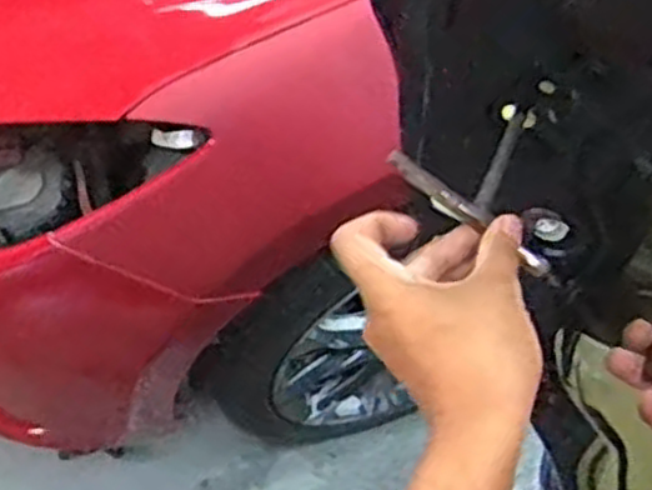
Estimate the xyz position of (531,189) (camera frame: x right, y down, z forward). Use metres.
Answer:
(0.133, -0.036, 0.602)

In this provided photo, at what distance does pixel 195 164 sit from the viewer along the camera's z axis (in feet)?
3.053

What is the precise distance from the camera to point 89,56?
93.6 centimetres

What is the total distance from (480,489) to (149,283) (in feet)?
2.094

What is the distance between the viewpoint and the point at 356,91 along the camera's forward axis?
0.880 meters

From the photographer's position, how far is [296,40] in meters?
0.886

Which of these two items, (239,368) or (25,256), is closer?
(25,256)

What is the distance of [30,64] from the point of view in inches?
36.98

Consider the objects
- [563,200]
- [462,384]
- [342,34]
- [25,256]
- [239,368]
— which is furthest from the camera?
[239,368]

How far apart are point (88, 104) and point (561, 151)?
0.533 m

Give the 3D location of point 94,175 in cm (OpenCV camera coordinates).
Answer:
(-30.9, -9.2, 121.4)

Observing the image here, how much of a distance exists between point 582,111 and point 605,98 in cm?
2.1

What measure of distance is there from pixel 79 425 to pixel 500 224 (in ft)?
3.102

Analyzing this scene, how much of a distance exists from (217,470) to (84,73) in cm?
81.8

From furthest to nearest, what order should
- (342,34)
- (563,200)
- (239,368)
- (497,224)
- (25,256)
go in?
(239,368)
(25,256)
(342,34)
(563,200)
(497,224)

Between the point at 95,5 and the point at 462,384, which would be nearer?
the point at 462,384

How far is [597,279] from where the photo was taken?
63.3cm

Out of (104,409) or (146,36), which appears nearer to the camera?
(146,36)

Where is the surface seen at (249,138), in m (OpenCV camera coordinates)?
(-0.077, -0.106, 0.916)

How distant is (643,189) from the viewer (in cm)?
55.2

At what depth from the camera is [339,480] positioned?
5.009 feet

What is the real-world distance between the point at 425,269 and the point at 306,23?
1.405 feet

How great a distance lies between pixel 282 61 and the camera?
89.3cm
